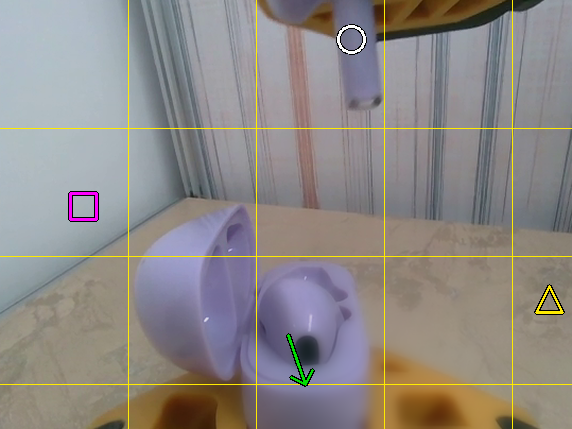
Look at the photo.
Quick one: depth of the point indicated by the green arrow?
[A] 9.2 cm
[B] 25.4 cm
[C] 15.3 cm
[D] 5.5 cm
D
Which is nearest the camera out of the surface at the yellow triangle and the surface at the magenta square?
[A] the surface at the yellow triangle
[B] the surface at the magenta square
A
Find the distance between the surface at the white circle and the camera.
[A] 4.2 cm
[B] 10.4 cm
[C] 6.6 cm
C
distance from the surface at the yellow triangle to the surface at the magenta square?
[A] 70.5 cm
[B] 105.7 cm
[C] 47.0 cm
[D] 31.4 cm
A
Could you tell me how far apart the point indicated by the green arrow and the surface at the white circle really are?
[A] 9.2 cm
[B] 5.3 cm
B
